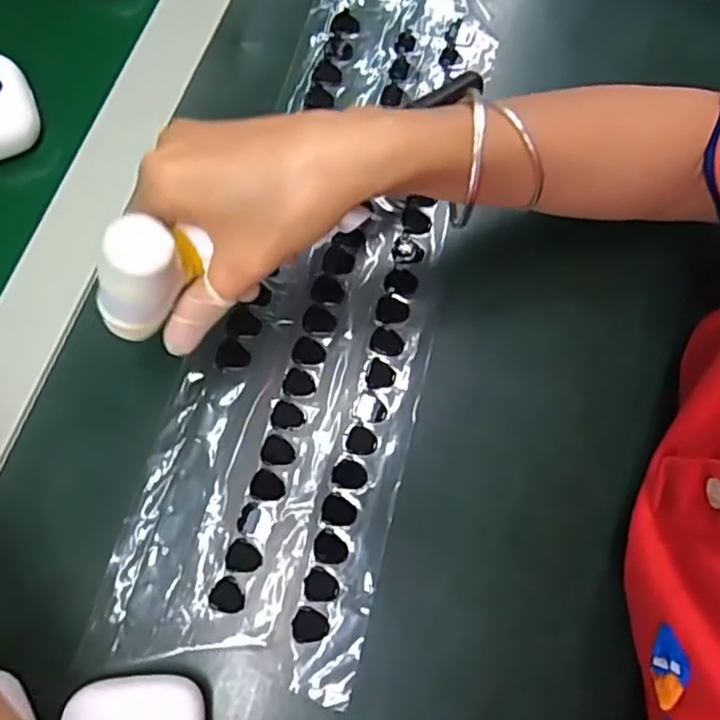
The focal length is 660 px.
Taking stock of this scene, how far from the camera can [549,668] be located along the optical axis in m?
0.313

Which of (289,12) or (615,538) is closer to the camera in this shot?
(615,538)

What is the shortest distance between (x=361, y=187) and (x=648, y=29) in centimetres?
29.7

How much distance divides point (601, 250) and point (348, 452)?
0.183 meters

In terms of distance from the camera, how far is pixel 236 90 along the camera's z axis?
0.387 meters

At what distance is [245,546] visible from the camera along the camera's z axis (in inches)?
12.69

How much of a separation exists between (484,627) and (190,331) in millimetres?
198

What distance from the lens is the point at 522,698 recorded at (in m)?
0.308

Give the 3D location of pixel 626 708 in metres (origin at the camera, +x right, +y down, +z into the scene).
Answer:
(0.119, 0.155, 0.301)

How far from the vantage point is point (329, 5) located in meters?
0.401

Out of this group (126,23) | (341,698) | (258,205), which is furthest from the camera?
(126,23)

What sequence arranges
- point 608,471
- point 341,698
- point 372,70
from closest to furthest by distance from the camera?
1. point 341,698
2. point 608,471
3. point 372,70

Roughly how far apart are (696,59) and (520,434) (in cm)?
27.7

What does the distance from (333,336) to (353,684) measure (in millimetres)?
168

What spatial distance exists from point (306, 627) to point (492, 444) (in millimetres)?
129

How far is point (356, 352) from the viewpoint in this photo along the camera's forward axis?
1.149 feet

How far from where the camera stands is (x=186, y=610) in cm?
31.2

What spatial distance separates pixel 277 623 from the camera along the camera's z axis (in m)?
0.314

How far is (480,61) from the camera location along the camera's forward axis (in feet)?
1.315

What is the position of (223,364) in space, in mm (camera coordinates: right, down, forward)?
(-71, 2, 344)

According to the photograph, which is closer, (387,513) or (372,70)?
(387,513)

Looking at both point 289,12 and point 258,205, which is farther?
point 289,12

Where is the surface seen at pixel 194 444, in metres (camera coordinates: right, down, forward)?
(-0.083, 0.043, 0.332)
